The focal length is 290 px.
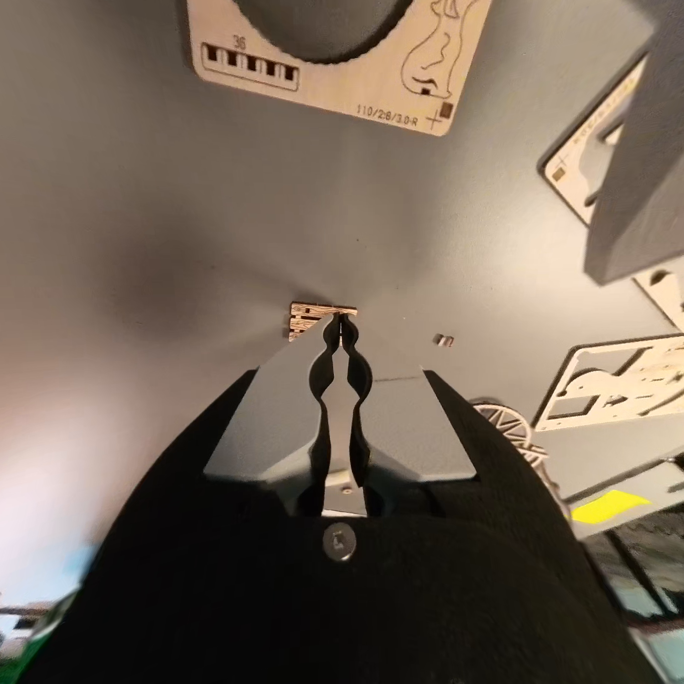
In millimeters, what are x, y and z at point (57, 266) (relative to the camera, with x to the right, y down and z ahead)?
(-129, -34, 130)

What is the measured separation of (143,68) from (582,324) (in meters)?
0.244

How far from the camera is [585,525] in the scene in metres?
0.410

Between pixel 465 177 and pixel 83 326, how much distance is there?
0.653ft

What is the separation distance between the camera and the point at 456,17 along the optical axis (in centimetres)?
9.2

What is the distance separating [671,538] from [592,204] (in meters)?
4.819

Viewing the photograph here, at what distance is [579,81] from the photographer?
10.6cm

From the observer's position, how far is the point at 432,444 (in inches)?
2.82

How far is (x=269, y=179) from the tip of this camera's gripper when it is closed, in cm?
7.0

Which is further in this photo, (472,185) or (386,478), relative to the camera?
(472,185)

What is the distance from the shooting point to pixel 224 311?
0.498ft

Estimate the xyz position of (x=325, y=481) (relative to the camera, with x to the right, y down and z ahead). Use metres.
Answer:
(-0.015, 0.129, 0.266)

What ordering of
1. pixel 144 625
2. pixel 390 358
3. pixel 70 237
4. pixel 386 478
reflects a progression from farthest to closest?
pixel 70 237, pixel 390 358, pixel 386 478, pixel 144 625

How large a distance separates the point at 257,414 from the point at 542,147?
151 millimetres

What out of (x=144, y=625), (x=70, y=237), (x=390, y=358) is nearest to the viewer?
(x=144, y=625)

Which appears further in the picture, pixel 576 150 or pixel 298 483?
pixel 576 150

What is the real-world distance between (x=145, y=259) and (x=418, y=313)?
139mm

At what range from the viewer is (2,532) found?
27.0 cm

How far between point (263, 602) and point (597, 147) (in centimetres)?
18.4

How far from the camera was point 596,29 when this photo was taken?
0.098 meters

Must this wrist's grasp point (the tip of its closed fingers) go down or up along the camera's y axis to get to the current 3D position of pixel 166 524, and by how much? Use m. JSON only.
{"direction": "down", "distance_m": 0.049}

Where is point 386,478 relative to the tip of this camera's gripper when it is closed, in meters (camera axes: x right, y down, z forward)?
(0.011, 0.047, -0.084)

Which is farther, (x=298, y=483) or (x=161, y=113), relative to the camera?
(x=161, y=113)

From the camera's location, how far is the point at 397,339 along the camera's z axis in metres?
0.173

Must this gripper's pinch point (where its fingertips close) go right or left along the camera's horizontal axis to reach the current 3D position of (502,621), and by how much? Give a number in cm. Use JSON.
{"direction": "right", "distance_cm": 2.3}

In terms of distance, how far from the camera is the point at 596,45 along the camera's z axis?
0.329 feet

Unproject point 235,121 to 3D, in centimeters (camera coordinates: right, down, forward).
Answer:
(-3.9, -8.0, 10.5)
